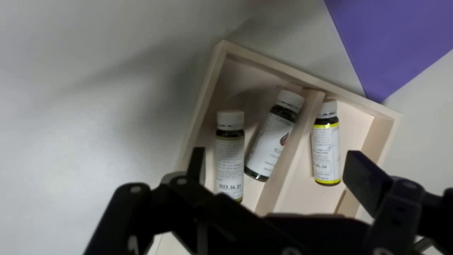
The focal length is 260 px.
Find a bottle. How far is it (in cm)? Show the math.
Location: (282, 115)
Endpoints: (253, 177), (293, 92)
Size in the image = √((293 − 253)² + (177 − 92)²) = 94 px
Actual size ≈ 7.6 cm
Depth = focal length × actual size ÷ size in the image = 260 × 7.6 ÷ 94 = 21.0 cm
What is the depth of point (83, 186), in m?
0.204
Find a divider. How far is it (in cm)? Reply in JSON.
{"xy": [273, 193], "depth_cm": 22.6}
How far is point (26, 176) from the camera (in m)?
0.193
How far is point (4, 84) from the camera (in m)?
0.178
